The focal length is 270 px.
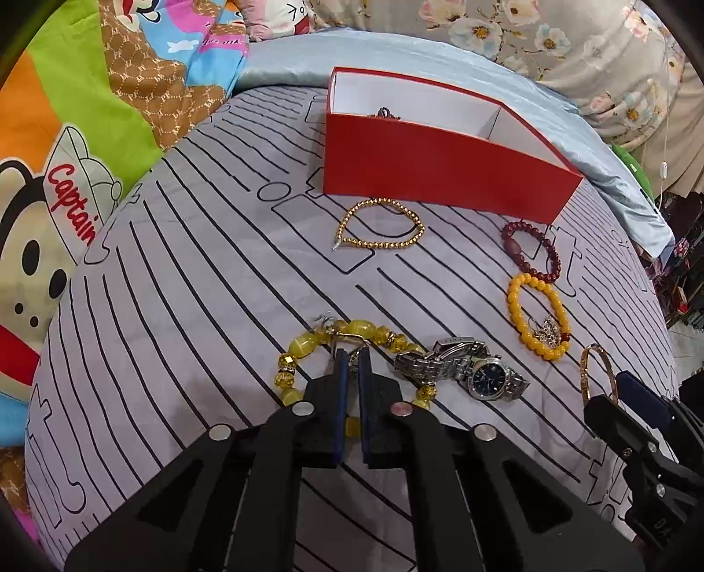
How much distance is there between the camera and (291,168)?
0.685ft

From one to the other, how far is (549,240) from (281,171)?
24.4cm

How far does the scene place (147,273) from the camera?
140 millimetres

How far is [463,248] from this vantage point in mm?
181

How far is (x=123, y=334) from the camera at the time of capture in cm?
11.7

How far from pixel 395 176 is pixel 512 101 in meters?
0.510

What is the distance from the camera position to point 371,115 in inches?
11.38

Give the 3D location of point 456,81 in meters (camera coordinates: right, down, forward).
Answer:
(0.208, -0.406, 0.395)

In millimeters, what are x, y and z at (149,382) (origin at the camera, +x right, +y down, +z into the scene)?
(-107, 51, 107)

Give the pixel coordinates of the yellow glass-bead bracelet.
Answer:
[353,329]

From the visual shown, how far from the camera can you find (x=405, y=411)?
2.87 inches

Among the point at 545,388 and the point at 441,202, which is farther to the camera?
the point at 441,202

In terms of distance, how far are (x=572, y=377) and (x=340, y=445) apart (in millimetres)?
173

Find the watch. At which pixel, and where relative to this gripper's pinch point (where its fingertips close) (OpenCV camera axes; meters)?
(465, 366), offset (0.059, 0.007, -0.003)

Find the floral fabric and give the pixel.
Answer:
(550,40)

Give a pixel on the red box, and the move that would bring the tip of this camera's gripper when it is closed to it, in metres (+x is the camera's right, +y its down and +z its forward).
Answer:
(440, 176), offset (0.064, -0.114, 0.047)

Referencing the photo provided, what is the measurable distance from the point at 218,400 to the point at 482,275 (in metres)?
0.176

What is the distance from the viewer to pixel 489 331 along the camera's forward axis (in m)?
0.148

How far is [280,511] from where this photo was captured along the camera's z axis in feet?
0.126

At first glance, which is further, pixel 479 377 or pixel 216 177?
pixel 216 177

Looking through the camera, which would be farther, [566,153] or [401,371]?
[566,153]
